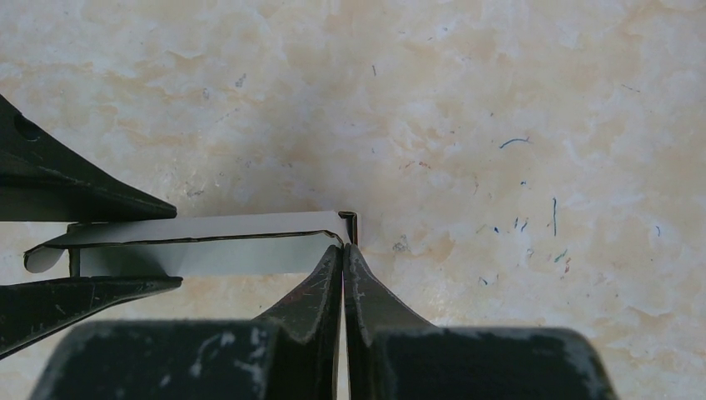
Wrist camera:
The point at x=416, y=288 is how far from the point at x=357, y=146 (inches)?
3.9 inches
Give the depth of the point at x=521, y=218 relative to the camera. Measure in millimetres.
232 millimetres
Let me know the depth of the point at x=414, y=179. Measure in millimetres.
236 millimetres
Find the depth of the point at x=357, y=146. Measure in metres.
0.239 metres
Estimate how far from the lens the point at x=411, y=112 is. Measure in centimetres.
24.0 centimetres
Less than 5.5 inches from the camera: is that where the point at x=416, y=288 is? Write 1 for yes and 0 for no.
0
